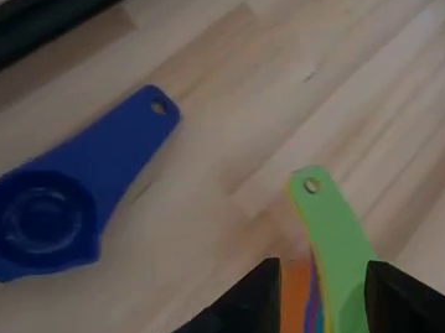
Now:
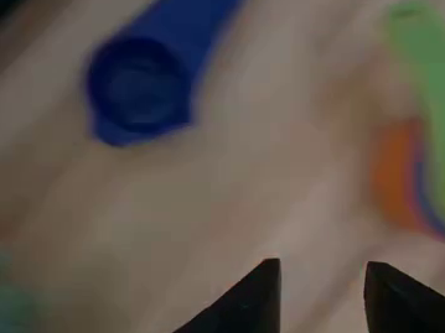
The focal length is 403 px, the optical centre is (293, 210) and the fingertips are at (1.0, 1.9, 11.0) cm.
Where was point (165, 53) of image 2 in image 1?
[77, 188]
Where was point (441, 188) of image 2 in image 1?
out of view
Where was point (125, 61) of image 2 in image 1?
[32, 191]
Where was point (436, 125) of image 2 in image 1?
[329, 284]
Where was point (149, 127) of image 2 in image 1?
[47, 260]
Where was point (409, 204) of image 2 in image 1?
out of view
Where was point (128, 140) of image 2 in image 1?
[17, 275]
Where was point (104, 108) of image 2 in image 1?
out of view
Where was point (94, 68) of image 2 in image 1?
out of view
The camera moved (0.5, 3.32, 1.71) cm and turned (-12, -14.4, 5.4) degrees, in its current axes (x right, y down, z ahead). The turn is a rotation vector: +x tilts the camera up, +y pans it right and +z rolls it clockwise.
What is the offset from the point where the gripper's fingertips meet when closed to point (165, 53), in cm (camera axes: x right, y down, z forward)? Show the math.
In image 1: (77, 188)
Lens distortion: small
With the camera's turn undone = (77, 188) rotated by (12, 14.4, -5.4) degrees = (185, 122)
Parallax in y = 122 - 53 = 69 px
Pixels from centre = 122 - 210 = -88 px
Depth = (focal length * move down - pixels from centre * move ahead) / parallax = (403 * 3.32 - (-88) * 1.71) / 69 = (1337.96 - (-150.48)) / 69 = 1488.44 / 69 = 21.6 cm
Right of the camera = (x - centre x) * depth / focal length = (165 - 293) * 21.6 / 403 = -6.9 cm
Down from the camera = (y - centre y) * depth / focal length = (53 - 210) * 21.6 / 403 = -8.4 cm
From the fingertips = (right, down, depth) - fingertips = (-6.9, -8.4, 21.6) - (1.0, 1.9, 11.0) = (-7.9, -10.3, 10.6) cm
Between the fingers? no
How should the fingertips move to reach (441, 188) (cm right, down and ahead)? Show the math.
In image 1: out of view, so can't triangulate
Depth: about 20.9 cm
Right of the camera = (x - centre x) * depth / focal length = (441 - 293) * 20.9 / 403 = 7.7 cm
Down from the camera = (y - centre y) * depth / focal length = (188 - 210) * 20.9 / 403 = -1.1 cm
From the fingertips = (right, down, depth) - fingertips = (7.7, -1.1, 20.9) - (1.0, 1.9, 11.0) = (6.7, -3.0, 9.9) cm
Between the fingers? no
